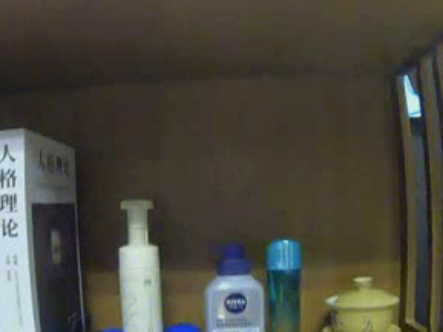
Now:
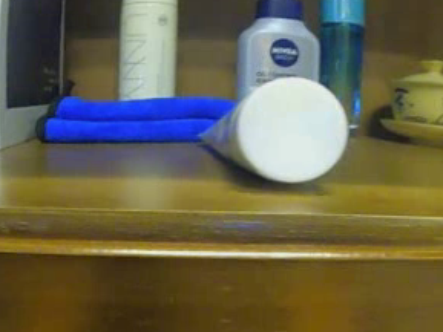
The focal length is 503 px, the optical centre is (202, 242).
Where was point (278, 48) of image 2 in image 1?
[230, 300]
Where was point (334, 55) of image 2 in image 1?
[277, 297]
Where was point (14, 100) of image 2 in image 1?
out of view
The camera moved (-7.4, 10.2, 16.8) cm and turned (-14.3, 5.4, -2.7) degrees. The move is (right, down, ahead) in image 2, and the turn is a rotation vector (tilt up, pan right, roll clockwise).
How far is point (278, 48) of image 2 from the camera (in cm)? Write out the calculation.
Same point in image 1: (230, 300)
Lens distortion: too large to triangulate
Depth ≈ 33.7 cm
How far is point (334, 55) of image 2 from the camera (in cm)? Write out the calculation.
Same point in image 1: (277, 297)
Lens distortion: too large to triangulate
Depth ≈ 35.8 cm
